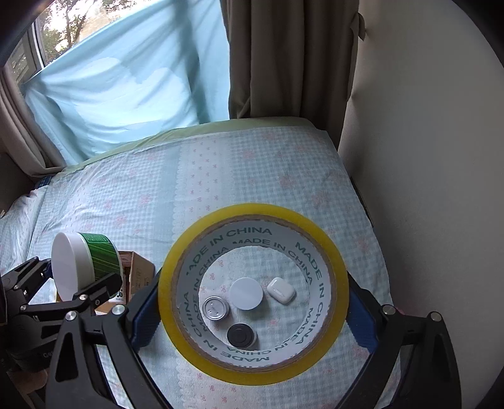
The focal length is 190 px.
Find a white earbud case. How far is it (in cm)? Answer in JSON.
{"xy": [281, 289], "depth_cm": 38.9}
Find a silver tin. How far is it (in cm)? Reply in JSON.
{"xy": [216, 309], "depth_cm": 36.0}
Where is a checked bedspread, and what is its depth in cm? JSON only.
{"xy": [220, 176], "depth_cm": 56.5}
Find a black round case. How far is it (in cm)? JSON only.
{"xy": [241, 335], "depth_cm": 32.2}
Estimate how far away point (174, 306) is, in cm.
8.2
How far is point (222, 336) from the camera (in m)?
0.356
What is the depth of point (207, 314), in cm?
35.4
